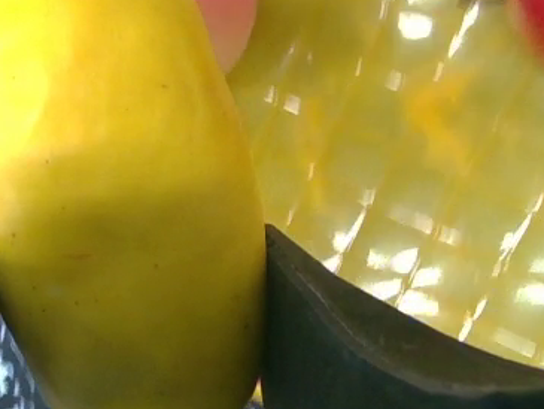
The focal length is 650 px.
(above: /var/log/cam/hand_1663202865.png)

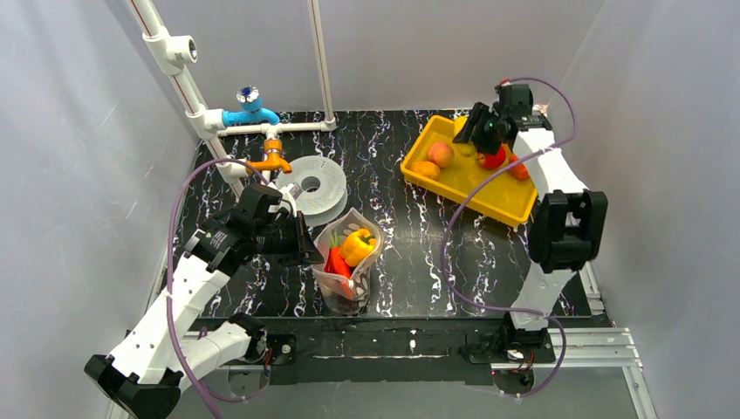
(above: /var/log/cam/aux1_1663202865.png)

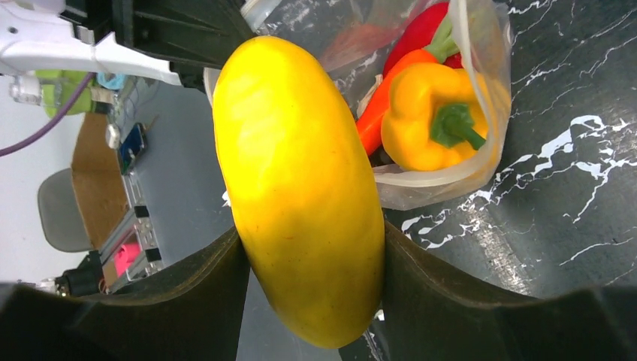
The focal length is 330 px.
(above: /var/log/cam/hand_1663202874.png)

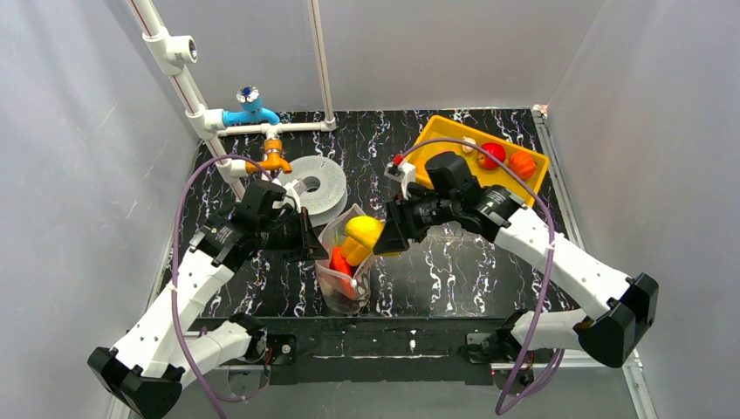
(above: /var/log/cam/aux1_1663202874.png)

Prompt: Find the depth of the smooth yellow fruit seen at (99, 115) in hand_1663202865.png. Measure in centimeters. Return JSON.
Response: {"answer_cm": 9.4}

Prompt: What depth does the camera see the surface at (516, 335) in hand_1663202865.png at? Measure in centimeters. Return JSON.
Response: {"answer_cm": 28.9}

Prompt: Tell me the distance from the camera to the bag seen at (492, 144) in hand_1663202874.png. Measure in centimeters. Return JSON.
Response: {"answer_cm": 17.0}

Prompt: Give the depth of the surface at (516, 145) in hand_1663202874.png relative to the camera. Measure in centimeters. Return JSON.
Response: {"answer_cm": 30.2}

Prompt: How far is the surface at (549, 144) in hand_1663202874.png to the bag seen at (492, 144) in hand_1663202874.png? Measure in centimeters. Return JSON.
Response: {"answer_cm": 16.3}

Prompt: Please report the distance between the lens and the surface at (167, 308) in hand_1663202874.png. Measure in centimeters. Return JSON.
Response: {"answer_cm": 6.1}

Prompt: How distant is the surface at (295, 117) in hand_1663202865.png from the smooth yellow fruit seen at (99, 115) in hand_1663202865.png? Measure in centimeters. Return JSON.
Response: {"answer_cm": 19.8}

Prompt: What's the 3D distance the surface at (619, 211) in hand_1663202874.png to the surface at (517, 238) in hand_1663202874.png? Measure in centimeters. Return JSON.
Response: {"answer_cm": 7.7}

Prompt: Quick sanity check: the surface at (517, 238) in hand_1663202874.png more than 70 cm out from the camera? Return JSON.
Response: {"answer": false}

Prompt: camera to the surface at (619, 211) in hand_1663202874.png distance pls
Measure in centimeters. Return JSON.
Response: {"answer_cm": 25.9}

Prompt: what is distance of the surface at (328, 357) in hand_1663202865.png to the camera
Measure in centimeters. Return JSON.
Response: {"answer_cm": 9.1}

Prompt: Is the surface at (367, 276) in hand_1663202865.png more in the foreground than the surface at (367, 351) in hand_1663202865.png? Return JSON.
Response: {"answer": false}

